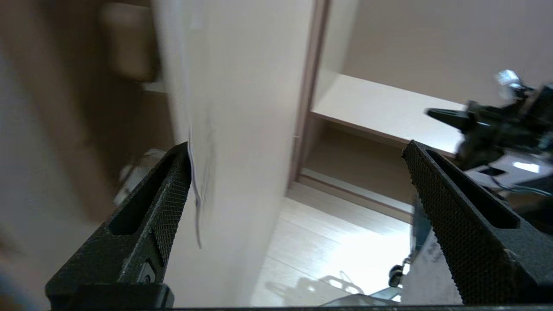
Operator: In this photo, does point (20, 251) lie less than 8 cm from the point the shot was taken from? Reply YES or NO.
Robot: NO
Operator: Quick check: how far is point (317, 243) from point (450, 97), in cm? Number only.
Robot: 92.5
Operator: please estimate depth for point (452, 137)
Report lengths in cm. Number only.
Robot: 108.7
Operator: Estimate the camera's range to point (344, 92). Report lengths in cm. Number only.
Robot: 128.4
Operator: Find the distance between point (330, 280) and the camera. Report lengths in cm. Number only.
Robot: 105.5
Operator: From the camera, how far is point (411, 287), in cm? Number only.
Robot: 51.4
